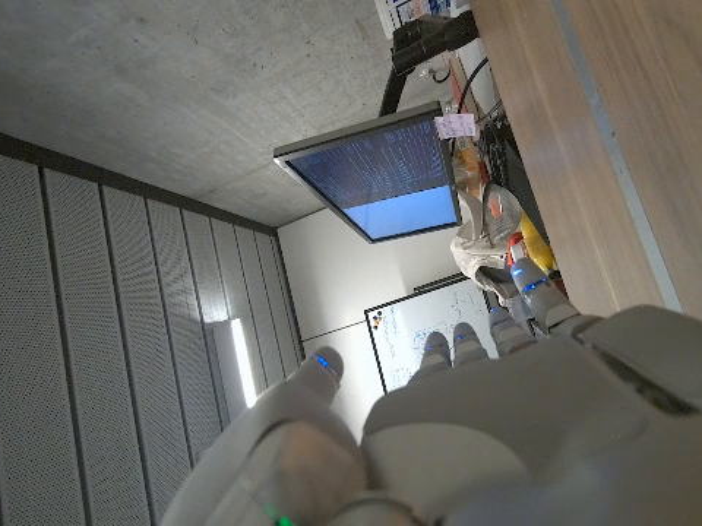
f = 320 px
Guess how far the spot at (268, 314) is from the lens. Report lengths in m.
About 2.38 meters.
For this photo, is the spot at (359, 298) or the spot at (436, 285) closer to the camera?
The spot at (436, 285) is nearer.
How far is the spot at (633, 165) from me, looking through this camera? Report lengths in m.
That's 0.20 meters.
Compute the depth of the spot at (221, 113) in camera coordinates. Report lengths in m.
Close to 1.51 meters.
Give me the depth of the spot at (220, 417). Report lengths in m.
Roughly 1.77 meters.
